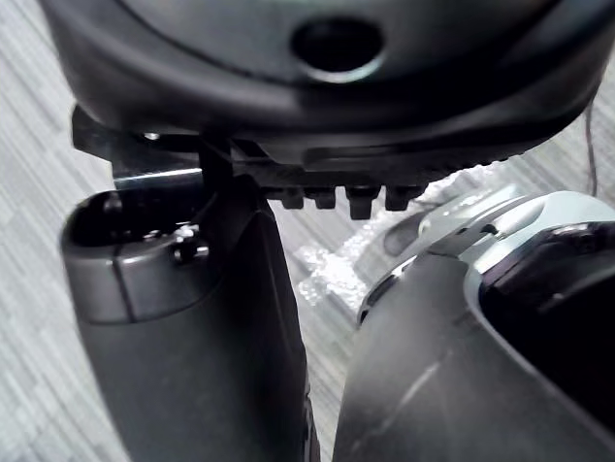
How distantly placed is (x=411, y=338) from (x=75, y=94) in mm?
137

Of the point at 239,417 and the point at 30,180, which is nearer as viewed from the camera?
the point at 239,417

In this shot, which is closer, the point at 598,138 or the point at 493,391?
the point at 493,391

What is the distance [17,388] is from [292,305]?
1259 mm

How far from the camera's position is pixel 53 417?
0.865 meters

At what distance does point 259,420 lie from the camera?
0.064m

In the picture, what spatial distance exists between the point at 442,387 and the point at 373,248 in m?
0.529

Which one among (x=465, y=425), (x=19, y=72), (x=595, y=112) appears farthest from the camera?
(x=19, y=72)

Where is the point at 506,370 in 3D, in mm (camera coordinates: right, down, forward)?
(55, 39, 79)

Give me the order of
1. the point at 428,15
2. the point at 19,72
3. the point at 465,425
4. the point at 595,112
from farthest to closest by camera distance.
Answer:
the point at 19,72 > the point at 595,112 > the point at 465,425 > the point at 428,15

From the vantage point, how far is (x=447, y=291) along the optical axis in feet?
0.463

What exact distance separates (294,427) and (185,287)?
0.052 meters

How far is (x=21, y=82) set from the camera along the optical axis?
28.36 inches

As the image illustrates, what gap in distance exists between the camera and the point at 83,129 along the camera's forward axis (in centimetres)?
6.5

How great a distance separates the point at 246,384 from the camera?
0.199ft

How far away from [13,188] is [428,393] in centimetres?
105.9

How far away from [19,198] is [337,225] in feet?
2.710

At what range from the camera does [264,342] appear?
6.5cm

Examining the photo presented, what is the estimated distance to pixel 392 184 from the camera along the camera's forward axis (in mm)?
87

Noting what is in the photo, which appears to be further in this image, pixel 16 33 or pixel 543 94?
pixel 16 33

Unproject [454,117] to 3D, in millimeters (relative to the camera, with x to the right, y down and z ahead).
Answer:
(26, -20, 51)

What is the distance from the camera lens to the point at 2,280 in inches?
32.02

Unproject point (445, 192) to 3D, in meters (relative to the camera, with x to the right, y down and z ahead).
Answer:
(0.266, -0.073, 0.559)
